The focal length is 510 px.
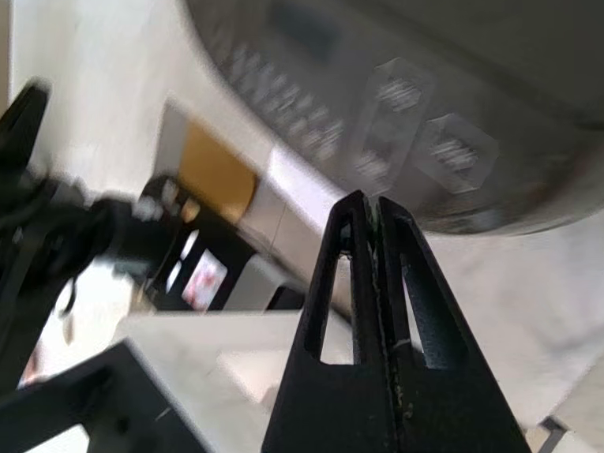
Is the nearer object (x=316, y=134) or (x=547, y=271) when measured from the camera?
(x=316, y=134)

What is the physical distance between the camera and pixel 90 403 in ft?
0.906

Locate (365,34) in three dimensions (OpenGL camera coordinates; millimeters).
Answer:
(23, 69, -183)

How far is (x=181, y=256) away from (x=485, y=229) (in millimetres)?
493

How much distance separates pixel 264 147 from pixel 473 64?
1.235 ft

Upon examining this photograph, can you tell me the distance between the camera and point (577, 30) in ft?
0.440

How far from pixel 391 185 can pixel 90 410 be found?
0.205 meters

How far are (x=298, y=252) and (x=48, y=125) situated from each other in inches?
26.54

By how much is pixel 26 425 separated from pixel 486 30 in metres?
0.276

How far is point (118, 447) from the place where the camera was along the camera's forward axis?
10.09 inches

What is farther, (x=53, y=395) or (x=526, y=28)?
(x=53, y=395)

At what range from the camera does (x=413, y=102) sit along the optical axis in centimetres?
17.4

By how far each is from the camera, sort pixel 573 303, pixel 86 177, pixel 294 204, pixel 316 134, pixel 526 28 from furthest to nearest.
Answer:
pixel 86 177 > pixel 294 204 > pixel 573 303 > pixel 316 134 > pixel 526 28

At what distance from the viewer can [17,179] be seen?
18.61 inches

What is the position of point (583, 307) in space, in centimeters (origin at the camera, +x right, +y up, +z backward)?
(18.5, -5.3, -32.6)

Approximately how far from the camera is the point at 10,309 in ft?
1.687

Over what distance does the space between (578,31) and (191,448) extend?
0.750 ft

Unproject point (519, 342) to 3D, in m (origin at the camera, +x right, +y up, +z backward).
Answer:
(0.156, -0.083, -0.359)

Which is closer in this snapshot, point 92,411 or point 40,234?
point 92,411

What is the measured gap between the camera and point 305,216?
0.484 m

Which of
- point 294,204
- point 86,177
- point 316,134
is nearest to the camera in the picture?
point 316,134

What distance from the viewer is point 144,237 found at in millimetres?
589

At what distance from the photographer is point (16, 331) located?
52.7 centimetres
